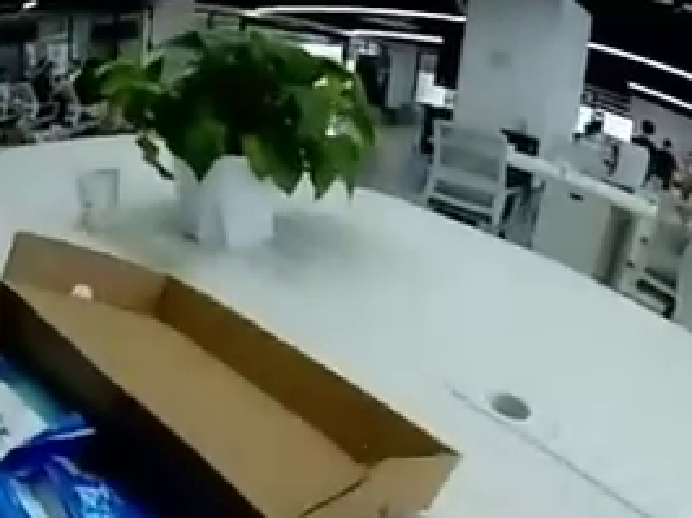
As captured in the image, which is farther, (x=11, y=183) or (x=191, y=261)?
(x=11, y=183)

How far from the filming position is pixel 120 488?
0.230 m

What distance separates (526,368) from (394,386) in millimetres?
172

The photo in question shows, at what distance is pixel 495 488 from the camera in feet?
1.171

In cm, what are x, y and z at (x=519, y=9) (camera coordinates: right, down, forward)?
(179.7, -255.5, 493.7)

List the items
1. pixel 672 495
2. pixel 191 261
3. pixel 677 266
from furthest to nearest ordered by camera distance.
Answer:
1. pixel 677 266
2. pixel 191 261
3. pixel 672 495

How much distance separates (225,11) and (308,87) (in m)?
6.408

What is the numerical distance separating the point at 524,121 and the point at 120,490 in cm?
543.8

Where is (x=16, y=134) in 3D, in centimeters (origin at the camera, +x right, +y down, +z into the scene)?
(-301.1, -139.0, 455.8)

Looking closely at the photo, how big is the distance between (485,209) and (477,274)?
8.344 ft

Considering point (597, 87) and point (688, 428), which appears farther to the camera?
point (597, 87)

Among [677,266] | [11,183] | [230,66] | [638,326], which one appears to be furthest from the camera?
[677,266]

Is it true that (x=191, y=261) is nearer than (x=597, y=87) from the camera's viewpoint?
Yes

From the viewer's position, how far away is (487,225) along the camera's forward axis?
10.720 feet

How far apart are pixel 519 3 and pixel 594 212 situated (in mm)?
3098

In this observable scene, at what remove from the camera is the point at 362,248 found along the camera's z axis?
32.55 inches

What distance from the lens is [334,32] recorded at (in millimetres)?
6202

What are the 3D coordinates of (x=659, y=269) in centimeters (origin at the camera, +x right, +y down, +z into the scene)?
(171.5, -6.1, 267.6)

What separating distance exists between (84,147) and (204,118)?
3.680ft

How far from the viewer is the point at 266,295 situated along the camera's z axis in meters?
0.597

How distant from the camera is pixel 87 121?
5.074 meters

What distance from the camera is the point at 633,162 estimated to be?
4.827m

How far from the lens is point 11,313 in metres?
0.326
